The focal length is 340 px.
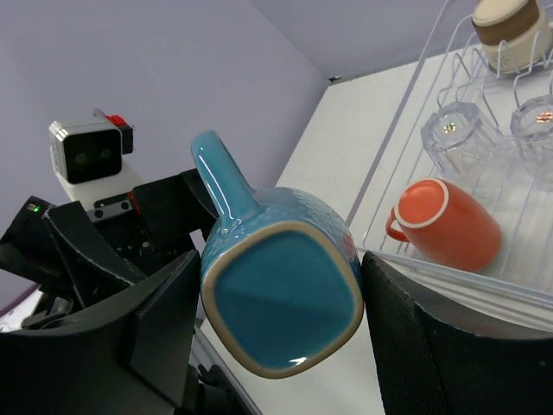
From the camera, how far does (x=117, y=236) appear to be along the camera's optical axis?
0.244 meters

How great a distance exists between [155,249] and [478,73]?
1.795 ft

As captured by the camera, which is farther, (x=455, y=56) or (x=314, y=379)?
(x=455, y=56)

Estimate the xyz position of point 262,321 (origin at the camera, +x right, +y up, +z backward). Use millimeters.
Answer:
(-7, -38, -118)

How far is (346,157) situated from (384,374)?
60.6 cm

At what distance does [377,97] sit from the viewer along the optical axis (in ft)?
2.336

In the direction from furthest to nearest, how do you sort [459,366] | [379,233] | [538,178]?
1. [379,233]
2. [538,178]
3. [459,366]

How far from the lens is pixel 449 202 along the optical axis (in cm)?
31.5

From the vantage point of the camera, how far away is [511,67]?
44.6 centimetres

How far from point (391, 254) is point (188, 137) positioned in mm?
525

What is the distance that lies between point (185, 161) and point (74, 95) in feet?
0.805

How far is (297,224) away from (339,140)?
65.8cm

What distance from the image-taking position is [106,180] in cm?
25.2

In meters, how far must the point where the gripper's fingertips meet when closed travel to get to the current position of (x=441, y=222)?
0.225

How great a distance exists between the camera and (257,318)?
0.118 metres

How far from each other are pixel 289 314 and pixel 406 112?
23.12 inches

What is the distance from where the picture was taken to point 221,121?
2.651 ft

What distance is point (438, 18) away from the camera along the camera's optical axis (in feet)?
1.958

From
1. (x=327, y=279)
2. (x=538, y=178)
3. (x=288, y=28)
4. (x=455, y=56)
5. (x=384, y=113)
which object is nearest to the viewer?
(x=327, y=279)

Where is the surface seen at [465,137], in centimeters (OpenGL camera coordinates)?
(19.1, 8.0, -35.4)

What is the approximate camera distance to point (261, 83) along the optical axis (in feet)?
2.779

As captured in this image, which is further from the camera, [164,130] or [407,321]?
[164,130]

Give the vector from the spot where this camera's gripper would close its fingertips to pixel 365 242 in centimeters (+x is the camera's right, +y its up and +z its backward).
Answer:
(13.2, -2.9, -39.1)

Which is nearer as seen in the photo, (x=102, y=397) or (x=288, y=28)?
(x=102, y=397)

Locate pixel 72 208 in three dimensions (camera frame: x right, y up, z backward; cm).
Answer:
(-13.6, 0.3, -21.7)

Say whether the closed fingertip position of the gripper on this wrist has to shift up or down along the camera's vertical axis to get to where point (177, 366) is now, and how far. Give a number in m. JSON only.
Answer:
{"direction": "down", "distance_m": 0.033}

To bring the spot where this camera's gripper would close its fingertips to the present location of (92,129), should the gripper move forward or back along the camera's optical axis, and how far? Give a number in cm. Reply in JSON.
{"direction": "forward", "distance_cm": 8.4}
